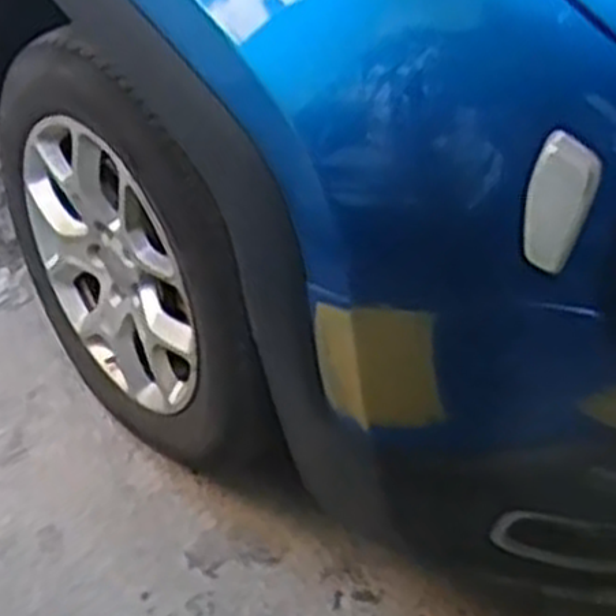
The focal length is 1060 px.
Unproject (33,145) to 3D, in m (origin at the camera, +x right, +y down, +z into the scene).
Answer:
(-0.411, -0.243, 1.579)

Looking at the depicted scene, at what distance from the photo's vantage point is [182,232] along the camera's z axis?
1387 mm

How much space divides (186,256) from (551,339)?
1.681ft

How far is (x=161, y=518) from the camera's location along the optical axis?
1.648 m

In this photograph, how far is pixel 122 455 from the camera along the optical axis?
1.727m

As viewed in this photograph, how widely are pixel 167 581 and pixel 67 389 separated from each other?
39.3cm

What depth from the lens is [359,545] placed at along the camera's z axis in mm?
1666

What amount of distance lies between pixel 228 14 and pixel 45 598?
101.8cm

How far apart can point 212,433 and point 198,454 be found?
71 millimetres

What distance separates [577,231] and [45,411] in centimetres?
103.4

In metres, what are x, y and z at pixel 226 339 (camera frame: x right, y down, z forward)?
(-0.109, 0.042, 1.401)

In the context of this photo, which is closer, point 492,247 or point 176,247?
point 492,247

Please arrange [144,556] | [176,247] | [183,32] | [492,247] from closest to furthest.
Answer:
[492,247] → [176,247] → [144,556] → [183,32]

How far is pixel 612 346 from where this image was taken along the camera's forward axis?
1.076 metres

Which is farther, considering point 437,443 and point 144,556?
point 144,556

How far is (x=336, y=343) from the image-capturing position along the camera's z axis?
116.9 centimetres

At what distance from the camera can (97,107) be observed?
57.00 inches

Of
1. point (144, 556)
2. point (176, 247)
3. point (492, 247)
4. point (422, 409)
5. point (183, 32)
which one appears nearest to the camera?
point (492, 247)

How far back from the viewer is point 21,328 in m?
1.847

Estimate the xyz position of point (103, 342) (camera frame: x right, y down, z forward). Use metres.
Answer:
(-0.329, 0.054, 1.680)

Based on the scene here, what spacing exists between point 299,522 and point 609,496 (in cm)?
59.9

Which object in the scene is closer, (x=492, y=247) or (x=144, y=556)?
(x=492, y=247)

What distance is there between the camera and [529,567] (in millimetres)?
1357
